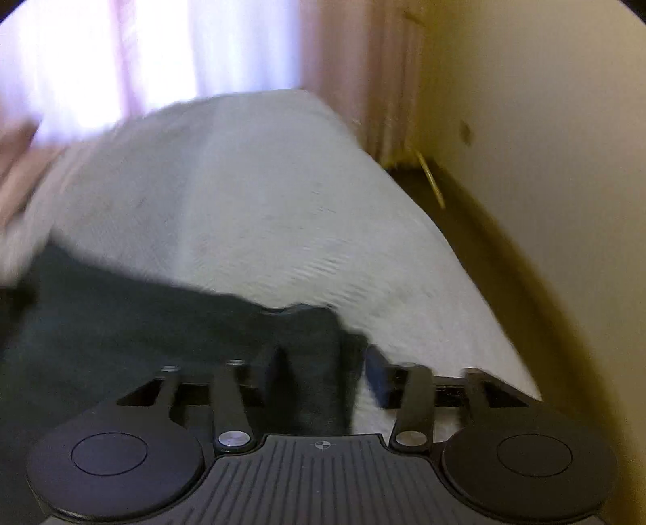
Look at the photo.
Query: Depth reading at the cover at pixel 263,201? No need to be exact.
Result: ~305 millimeters
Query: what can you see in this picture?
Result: a bed with a pale cover, some dark fabric, curtains over a bright window, a plain wall and part of a gripper.
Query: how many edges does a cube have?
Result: twelve
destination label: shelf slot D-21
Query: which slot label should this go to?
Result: slot D-21
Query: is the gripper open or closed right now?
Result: it's open
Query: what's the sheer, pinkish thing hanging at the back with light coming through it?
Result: a curtain
